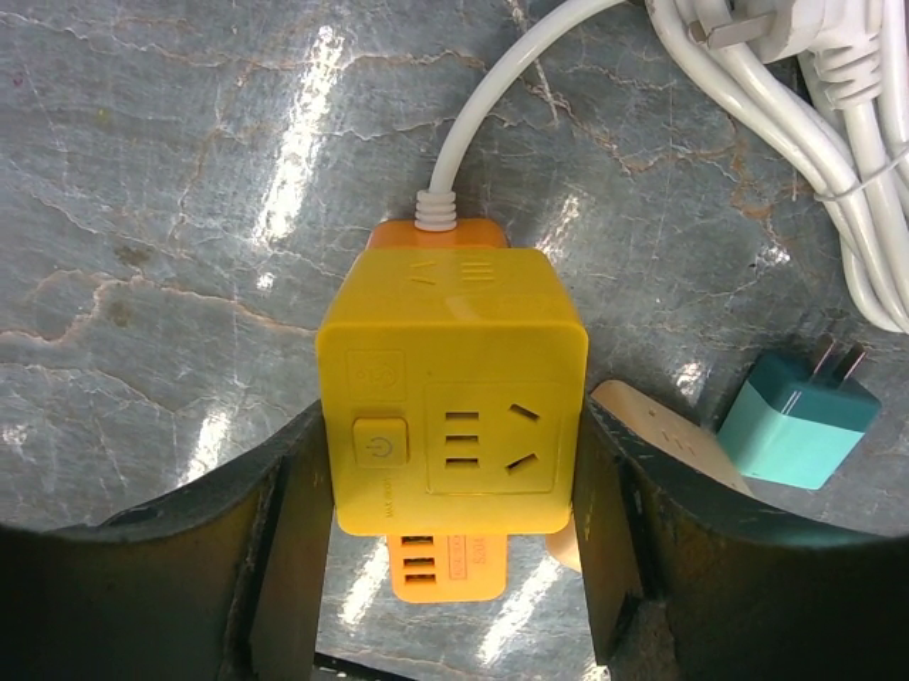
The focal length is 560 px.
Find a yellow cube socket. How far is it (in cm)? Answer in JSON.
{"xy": [452, 348], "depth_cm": 11.8}
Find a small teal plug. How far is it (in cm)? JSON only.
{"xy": [797, 419], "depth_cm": 20.4}
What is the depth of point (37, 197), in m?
0.190
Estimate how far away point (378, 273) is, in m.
0.143
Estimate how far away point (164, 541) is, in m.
0.059
